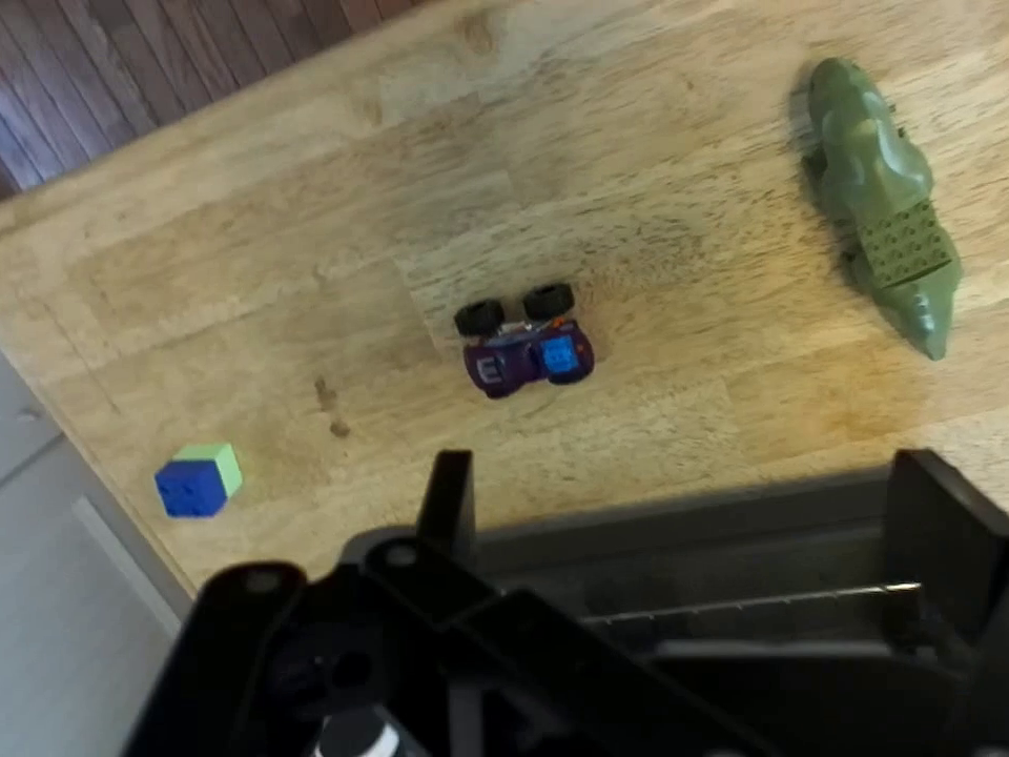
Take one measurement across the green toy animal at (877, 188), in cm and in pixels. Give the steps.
True size: about 15.9 cm
Opposite edges: (830, 59), (939, 358)
Apparent size = sqrt((939 - 830)^2 + (358 - 59)^2) = 318 px
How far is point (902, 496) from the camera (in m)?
0.153
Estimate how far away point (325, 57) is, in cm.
39.5
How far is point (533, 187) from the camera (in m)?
0.407
